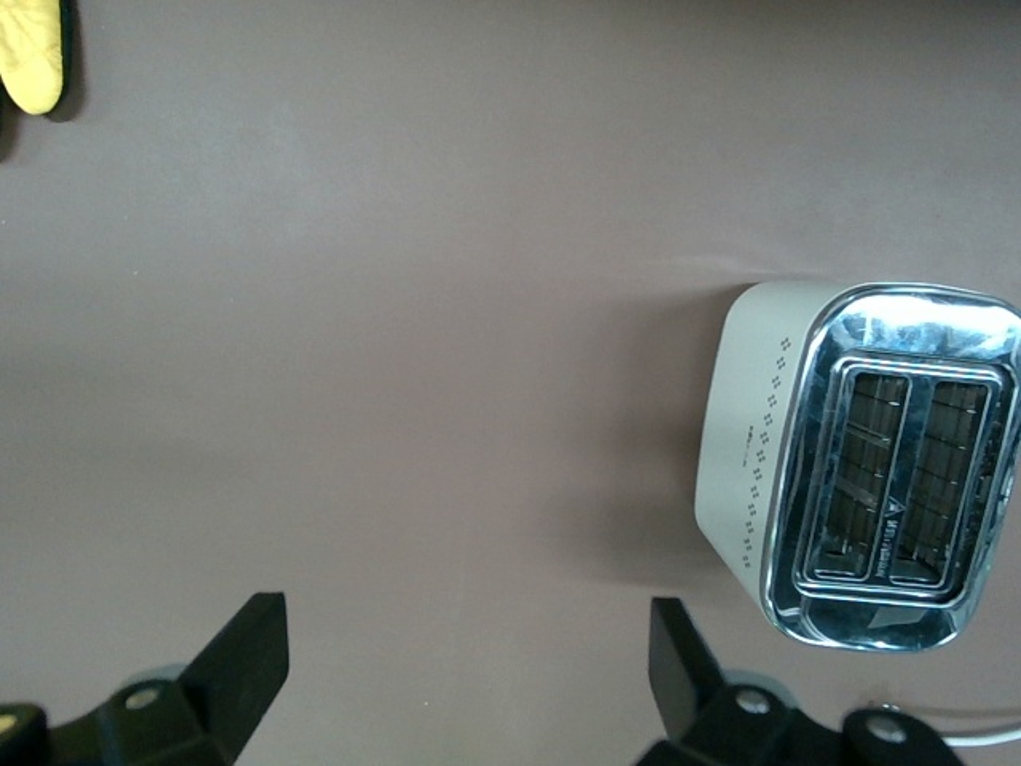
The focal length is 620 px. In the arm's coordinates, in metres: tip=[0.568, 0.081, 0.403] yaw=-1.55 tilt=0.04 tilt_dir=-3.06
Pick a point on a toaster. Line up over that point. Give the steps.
Toaster: pixel (758, 449)
Going straight down, the gripper lands at: (497, 384)
Error right in the picture ≈ 0.185 m
Error up in the picture ≈ -0.030 m
Picture right, in the arm's axes = (cos(yaw), sin(yaw)) = (cos(-1.55), sin(-1.55)) = (0.021, -1.000)
Picture up, in the arm's axes = (-sin(yaw), cos(yaw)) = (1.000, 0.021)
Move = error right × picture right + error up × picture up = 0.185 × (0.021, -1.000) + (-0.030) × (1.000, 0.021) = (-0.026, -0.186) m
New position = tip + move = (0.568, 0.081) + (-0.026, -0.186) = (0.542, -0.105) m
Length of the move = √((-0.026)² + (-0.186)²) = 0.188 m
Lined up already (within 0.02 m)? 0.188 ≥ 0.02, so no
